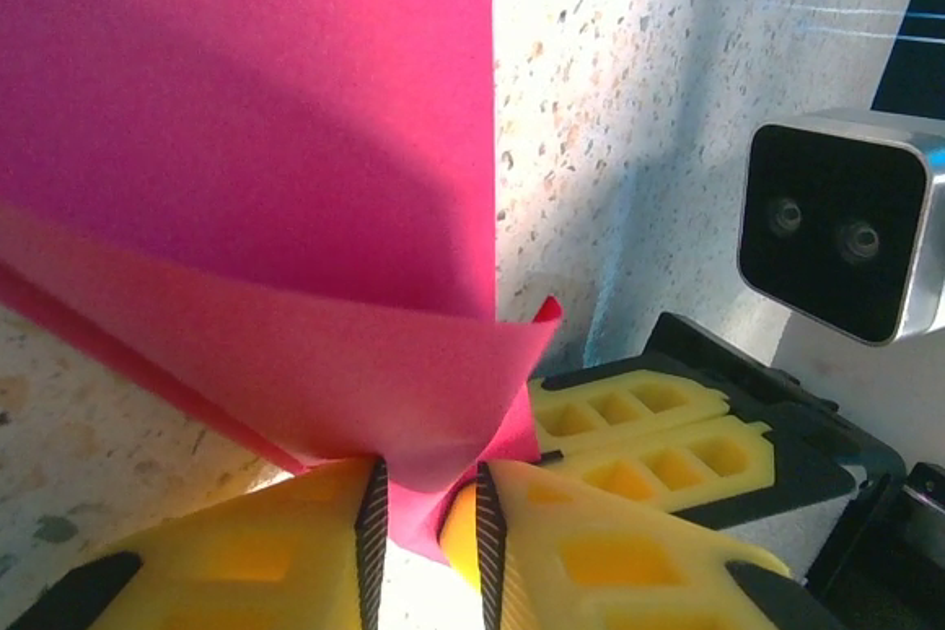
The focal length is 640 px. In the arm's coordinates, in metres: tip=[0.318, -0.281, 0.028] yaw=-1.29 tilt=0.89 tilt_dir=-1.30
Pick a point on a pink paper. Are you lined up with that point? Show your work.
Pink paper: at (197, 90)
Where the gripper would land, going straight down: (397, 467)
Offset right in the picture: about -0.017 m
Offset up in the picture: about 0.059 m
Picture right, in the arm's axes = (cos(yaw), sin(yaw)) = (cos(-1.29), sin(-1.29)) = (0.277, -0.961)
Picture up, in the arm's axes = (-sin(yaw), cos(yaw)) = (0.961, 0.277)
Move = offset right * picture right + offset up * picture up = -0.017 * (0.277, -0.961) + 0.059 * (0.961, 0.277) = (0.052, 0.033) m
New position = tip + move = (0.318, -0.281) + (0.052, 0.033) = (0.370, -0.248) m
Distance to move = sqrt(0.052^2 + 0.033^2) = 0.062 m
Lined up (within 0.02 m)? 0.062 >= 0.02, so no
